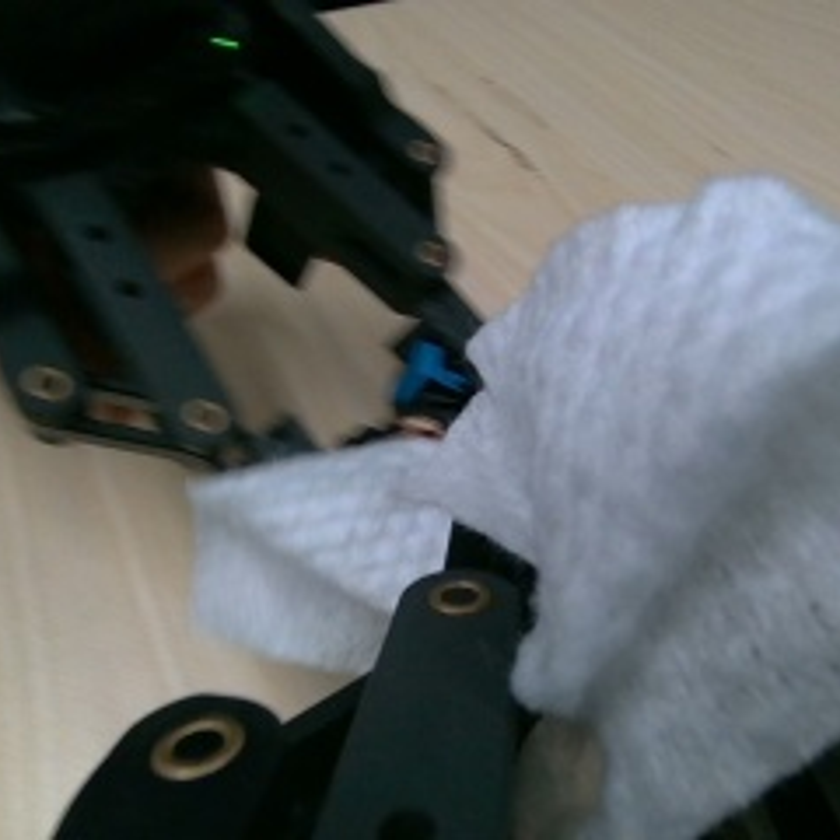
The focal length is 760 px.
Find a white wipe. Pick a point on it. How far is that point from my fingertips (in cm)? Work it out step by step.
Where the fingertips would meet: pixel (580, 464), depth: about 11.2 cm
White wipe: pixel (803, 467), depth: about 6.1 cm
Forward = object depth - fingertip depth = 6.1 - 11.2 = -5.1 cm
Right of the fingertips: about 1.4 cm
Down from the fingertips: about -0.3 cm
Total distance = sqrt(forward^2 + right^2 + down^2) = sqrt((-5.1)^2 + 1.4^2 + (-0.3)^2) = 5.3 cm
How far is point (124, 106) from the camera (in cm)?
12.6
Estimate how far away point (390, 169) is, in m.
0.157
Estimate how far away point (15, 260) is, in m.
0.117
